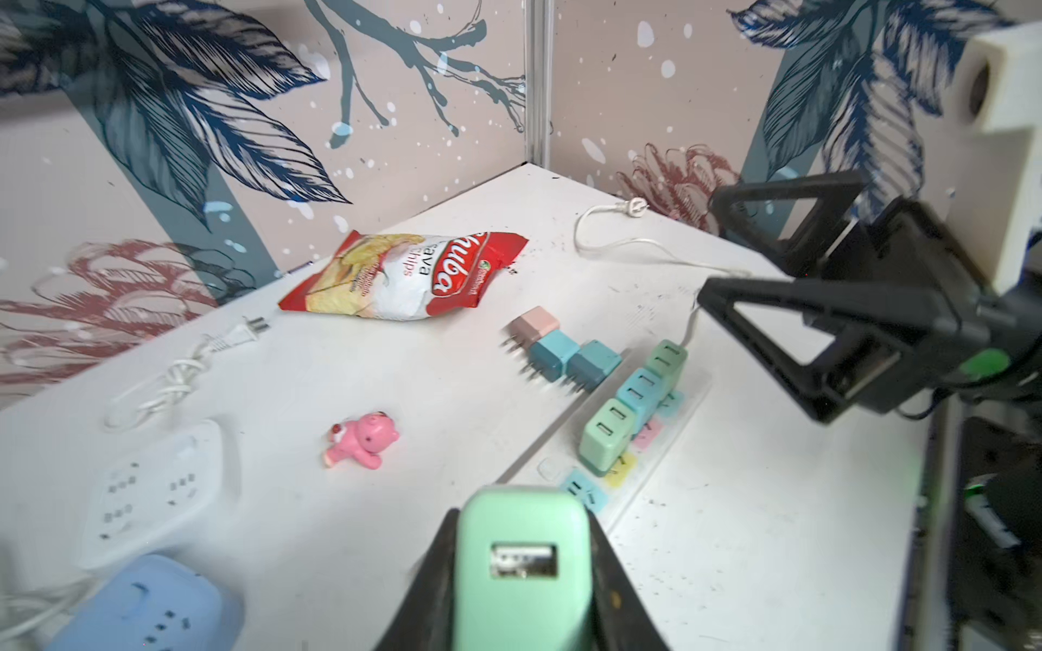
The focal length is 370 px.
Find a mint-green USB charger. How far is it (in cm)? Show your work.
Location: (521, 555)
Endpoints: (454, 568), (591, 568)
Apparent size = 591 − 454 = 137 px
Actual size ≈ 2.6 cm
Distance = focal length × actual size / apparent size = 370 × 2.6 / 137 = 7.0 cm
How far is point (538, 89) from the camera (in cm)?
75.4
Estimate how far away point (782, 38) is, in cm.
46.2
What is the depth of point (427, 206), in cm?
70.9
